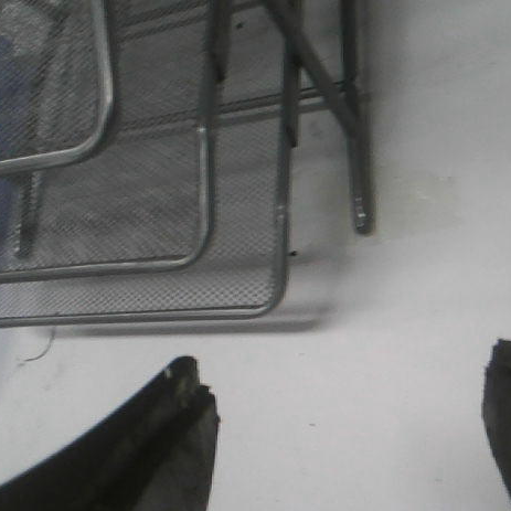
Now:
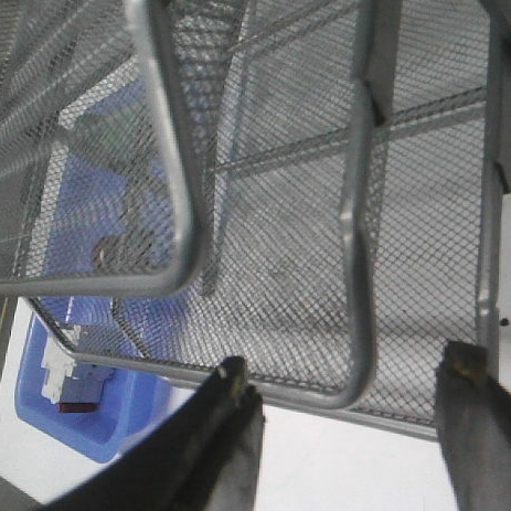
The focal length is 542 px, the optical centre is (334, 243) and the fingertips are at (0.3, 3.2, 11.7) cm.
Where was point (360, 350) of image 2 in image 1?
[206, 217]
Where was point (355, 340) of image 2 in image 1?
[203, 209]
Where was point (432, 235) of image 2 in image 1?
[240, 194]
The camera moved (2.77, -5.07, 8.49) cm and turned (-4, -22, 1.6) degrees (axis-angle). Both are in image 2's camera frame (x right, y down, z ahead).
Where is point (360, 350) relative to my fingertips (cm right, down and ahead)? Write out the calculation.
Same point in image 1: (206, 217)
Lens distortion: small
Without the rotation = (206, 217) rotated by (4, 22, -1.6) degrees = (416, 180)
Parallax in y = 180 - 350 = -170 px
Pixels from centre = 180 - 243 = -63 px
Depth = (focal length · move down - pixels from centre · move ahead) / parallax = (542 · (-5.07) - (-63) · 8.49) / (-170) = (-2747.94 - (-534.87)) / (-170) = -2213.07 / (-170) = 13.0 cm
Right of the camera = (x - centre x) · depth / focal length = (360 - 334) · 13.0 / 542 = 0.6 cm
Down from the camera = (y - centre y) · depth / focal length = (350 - 243) · 13.0 / 542 = 2.6 cm
From the fingertips = (right, down, depth) - fingertips = (0.6, 2.6, 13.0) - (0.3, 3.2, 11.7) = (0.3, -0.6, 1.3) cm
Between the fingers? no
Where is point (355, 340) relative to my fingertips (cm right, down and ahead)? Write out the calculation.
Same point in image 1: (203, 209)
Lens distortion: small
Without the rotation = (203, 209) rotated by (4, 22, -1.6) degrees = (413, 172)
Parallax in y = 172 - 340 = -168 px
Pixels from centre = 172 - 243 = -71 px
Depth = (focal length · move down - pixels from centre · move ahead) / parallax = (542 · (-5.07) - (-71) · 8.49) / (-168) = (-2747.94 - (-602.79)) / (-168) = -2145.15 / (-168) = 12.8 cm
Right of the camera = (x - centre x) · depth / focal length = (355 - 334) · 12.8 / 542 = 0.5 cm
Down from the camera = (y - centre y) · depth / focal length = (340 - 243) · 12.8 / 542 = 2.3 cm
From the fingertips = (right, down, depth) - fingertips = (0.5, 2.3, 12.8) - (0.3, 3.2, 11.7) = (0.2, -0.9, 1.1) cm
Between the fingers? maybe
